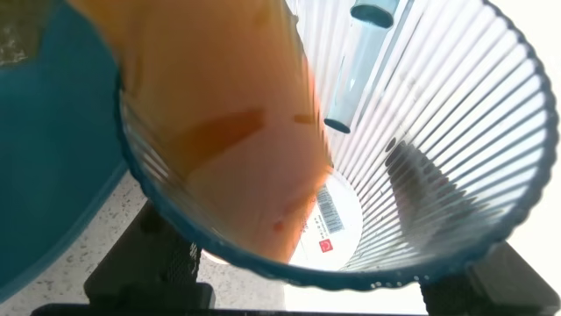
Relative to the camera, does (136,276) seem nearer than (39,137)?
Yes

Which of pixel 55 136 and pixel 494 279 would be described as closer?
pixel 494 279

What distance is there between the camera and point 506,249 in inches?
2.93

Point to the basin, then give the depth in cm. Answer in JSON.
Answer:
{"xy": [43, 158], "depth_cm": 12.2}

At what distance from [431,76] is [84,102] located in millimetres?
154

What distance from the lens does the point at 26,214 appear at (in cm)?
11.0

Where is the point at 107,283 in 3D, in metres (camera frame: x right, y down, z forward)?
(-0.040, 0.029, 0.066)

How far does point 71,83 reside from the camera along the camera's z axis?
136 millimetres

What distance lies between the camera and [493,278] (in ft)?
0.23

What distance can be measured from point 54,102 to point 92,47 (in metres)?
0.03

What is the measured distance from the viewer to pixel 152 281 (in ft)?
0.22

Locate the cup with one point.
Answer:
[429, 132]

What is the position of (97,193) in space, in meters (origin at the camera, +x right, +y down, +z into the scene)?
(-0.074, 0.013, 0.116)

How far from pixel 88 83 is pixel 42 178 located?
4.9cm

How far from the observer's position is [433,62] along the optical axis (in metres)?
0.11

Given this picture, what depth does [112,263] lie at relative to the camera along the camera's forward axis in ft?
0.23

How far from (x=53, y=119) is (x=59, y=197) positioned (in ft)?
0.13

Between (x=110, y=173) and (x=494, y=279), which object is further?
(x=110, y=173)

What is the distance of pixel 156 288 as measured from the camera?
65 mm
